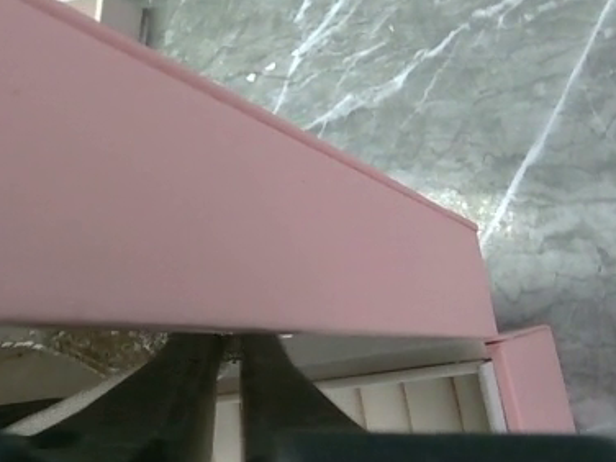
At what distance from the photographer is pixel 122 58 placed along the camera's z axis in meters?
0.079

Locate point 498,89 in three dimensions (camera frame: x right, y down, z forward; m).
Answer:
(0.068, -0.051, 0.238)

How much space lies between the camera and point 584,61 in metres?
0.226

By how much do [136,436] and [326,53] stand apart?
224 millimetres

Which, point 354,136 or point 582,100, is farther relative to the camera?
point 354,136

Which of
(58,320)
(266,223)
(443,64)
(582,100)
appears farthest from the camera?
(443,64)

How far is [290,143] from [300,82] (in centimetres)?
17.9

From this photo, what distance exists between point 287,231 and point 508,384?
83 mm

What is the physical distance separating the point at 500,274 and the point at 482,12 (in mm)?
96

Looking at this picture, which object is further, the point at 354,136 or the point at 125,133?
the point at 354,136

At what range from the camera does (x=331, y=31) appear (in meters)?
0.272

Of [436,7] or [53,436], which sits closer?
[53,436]

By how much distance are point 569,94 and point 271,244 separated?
0.169m

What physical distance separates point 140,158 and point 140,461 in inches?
1.40

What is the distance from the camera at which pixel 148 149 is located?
7.9 centimetres

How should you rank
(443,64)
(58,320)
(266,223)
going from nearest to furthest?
(58,320), (266,223), (443,64)

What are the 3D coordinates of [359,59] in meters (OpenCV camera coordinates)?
(0.020, -0.069, 0.265)

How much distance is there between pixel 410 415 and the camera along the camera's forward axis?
0.172 m

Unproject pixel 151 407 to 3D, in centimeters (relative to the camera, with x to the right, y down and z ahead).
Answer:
(-2.1, 2.4, 8.5)

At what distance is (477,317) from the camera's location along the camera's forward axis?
0.155 meters

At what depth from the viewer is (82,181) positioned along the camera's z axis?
0.070 meters

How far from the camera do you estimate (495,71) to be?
0.239 m

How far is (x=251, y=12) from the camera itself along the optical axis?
0.292 meters
